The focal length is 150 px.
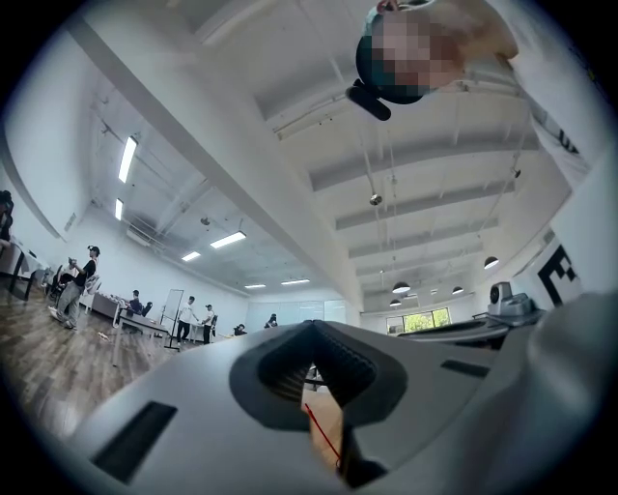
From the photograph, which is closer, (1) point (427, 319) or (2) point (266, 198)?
(2) point (266, 198)

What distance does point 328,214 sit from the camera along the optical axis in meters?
3.621

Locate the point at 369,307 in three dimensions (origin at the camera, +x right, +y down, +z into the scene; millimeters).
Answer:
(2857, 2868, 6407)

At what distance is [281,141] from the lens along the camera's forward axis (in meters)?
1.898

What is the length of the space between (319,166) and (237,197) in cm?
183.0

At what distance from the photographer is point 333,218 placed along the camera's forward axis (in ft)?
12.487

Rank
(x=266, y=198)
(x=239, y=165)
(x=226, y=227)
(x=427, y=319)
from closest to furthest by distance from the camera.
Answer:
(x=239, y=165) → (x=266, y=198) → (x=226, y=227) → (x=427, y=319)

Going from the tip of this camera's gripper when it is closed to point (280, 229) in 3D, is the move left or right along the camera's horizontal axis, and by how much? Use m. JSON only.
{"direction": "left", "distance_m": 0.348}

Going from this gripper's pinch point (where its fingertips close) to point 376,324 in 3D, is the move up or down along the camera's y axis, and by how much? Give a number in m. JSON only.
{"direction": "down", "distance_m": 3.564}

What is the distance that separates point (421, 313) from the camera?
549.3 cm

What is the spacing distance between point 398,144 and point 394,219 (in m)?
1.993

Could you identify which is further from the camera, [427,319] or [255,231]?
[427,319]

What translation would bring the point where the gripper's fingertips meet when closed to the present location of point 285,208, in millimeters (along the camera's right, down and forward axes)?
(-316, -558, 1683)

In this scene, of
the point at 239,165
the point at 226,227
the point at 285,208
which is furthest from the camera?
the point at 226,227

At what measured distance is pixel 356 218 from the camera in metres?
3.728

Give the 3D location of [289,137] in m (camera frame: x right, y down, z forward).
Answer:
(-0.301, -1.627, 1.835)

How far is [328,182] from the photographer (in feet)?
8.760

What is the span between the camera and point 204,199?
2.922 meters

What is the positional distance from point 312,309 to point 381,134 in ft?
19.602

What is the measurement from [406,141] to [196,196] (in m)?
4.460

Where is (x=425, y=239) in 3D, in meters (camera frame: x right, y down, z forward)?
(3.786, -0.290, 4.036)

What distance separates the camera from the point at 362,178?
2.534 m

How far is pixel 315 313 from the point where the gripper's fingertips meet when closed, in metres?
6.149

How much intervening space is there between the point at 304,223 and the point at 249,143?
4.331 ft

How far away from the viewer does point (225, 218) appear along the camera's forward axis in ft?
11.654

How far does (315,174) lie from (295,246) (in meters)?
1.593

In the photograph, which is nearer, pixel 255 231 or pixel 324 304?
pixel 255 231
